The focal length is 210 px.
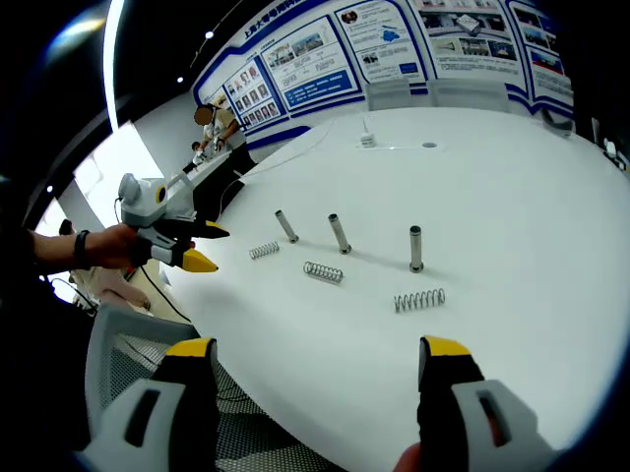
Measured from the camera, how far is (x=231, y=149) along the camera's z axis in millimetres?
2011

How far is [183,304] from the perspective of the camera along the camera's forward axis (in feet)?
1.071

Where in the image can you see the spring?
[419, 299]

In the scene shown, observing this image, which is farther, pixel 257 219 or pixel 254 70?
pixel 254 70

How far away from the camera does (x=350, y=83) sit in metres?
1.776

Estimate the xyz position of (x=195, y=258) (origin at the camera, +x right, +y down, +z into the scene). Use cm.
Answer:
(-15.4, 1.8, 22.6)

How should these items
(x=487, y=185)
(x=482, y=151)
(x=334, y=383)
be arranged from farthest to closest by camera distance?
(x=482, y=151)
(x=487, y=185)
(x=334, y=383)

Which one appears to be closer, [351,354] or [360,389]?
[360,389]

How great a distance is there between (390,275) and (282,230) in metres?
0.219

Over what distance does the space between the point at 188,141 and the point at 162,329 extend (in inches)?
187.51

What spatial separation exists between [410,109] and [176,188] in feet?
4.784

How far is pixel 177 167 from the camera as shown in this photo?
3.409 m

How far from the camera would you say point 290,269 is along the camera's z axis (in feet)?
0.953

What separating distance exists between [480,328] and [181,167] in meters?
4.839

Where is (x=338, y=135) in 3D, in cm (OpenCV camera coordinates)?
(7.5, -42.3, 73.1)

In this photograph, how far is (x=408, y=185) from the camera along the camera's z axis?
1.102 ft

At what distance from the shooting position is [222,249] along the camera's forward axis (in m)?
0.411

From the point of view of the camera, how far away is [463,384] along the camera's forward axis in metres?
0.051
